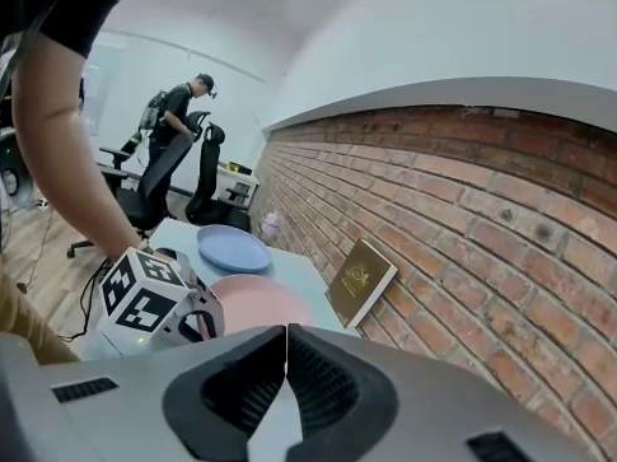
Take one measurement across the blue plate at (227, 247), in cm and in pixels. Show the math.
Real size ≈ 26.3 cm
Opposite edges: (197, 237), (270, 261)
Apparent size = √((270 − 197)² + (261 − 237)²) = 77 px
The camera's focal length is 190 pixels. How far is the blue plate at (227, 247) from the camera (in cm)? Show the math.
Distance = focal length × real size ÷ apparent size = 190 × 26.3 ÷ 77 = 64.9 cm
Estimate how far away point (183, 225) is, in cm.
65.9
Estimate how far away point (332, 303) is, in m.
0.595
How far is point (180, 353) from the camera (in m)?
0.066
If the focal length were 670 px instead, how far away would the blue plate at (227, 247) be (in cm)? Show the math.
Distance = focal length × real size ÷ apparent size = 670 × 26.3 ÷ 77 = 228.8 cm
